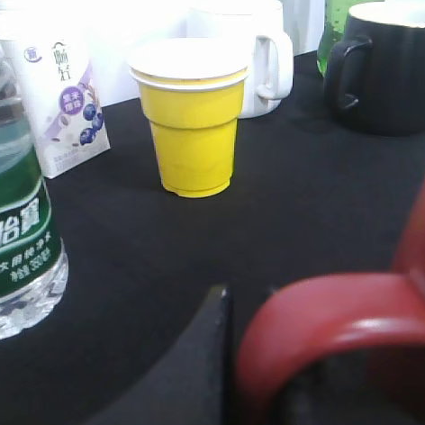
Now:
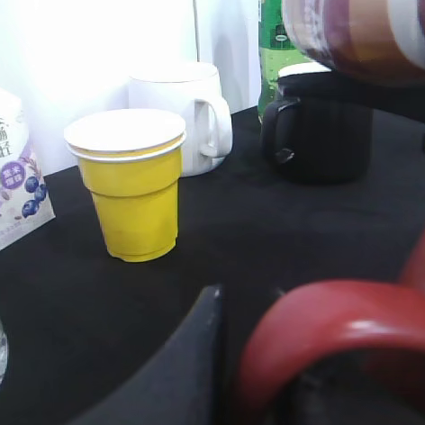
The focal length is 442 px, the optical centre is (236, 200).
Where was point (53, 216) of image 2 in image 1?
[108, 147]
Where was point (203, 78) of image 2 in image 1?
[268, 12]
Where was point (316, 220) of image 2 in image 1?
[377, 171]
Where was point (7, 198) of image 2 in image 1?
[66, 123]
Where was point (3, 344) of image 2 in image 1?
[64, 263]
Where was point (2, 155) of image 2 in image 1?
[62, 78]
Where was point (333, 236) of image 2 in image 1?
[396, 188]
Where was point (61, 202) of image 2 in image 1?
[116, 134]
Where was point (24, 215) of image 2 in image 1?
[81, 143]
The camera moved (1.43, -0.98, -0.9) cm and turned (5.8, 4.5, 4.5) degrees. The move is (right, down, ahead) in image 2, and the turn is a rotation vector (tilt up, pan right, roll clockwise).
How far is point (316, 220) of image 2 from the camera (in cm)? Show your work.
In image 1: (377, 171)
Lens distortion: small
With the camera's turn undone = (377, 171) rotated by (-5.8, -4.5, -4.5) degrees = (338, 207)
Disparity in x = 338 - 316 = 22 px
Pixels from centre = 338 - 236 = 102 px
Depth = (focal length × move right - pixels from centre × move ahead) / disparity = (442 × 1.43 - 102 × (-0.9)) / 22 = (632.06 - (-91.8)) / 22 = 723.86 / 22 = 32.9 cm
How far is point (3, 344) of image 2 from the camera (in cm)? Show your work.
In image 1: (64, 263)
Lens distortion: small
With the camera's turn undone = (64, 263) rotated by (-5.8, -4.5, -4.5) degrees = (26, 328)
Disparity in x = 26 - 3 = 23 px
Pixels from centre = 26 - 236 = -210 px
Depth = (focal length × move right - pixels from centre × move ahead) / disparity = (442 × 1.43 - (-210) × (-0.9)) / 23 = (632.06 - 189) / 23 = 443.06 / 23 = 19.3 cm
